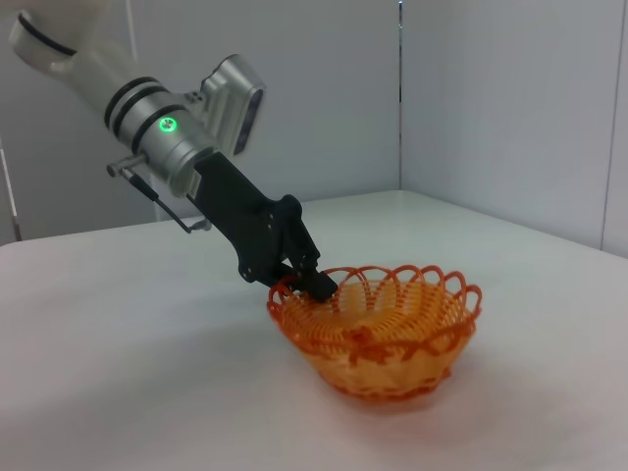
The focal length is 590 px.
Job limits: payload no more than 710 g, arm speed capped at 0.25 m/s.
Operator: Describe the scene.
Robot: A pale grey robot arm with a black gripper and a glowing green light reaches in from the upper left. Its gripper is at the rim of an orange woven basket with a looped edge. The basket rests on a white surface, with light grey panels behind.
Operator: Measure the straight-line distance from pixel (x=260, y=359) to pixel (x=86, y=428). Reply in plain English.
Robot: ~11.9 centimetres
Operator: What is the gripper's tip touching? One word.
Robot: Basket
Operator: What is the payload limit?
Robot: 710 g
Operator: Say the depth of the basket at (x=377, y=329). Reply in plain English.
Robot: That's 41.7 centimetres.
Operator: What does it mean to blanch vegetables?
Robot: Boil briefly, then cool in ice water
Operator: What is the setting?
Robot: A plain white tabletop with pale grey panels behind it.
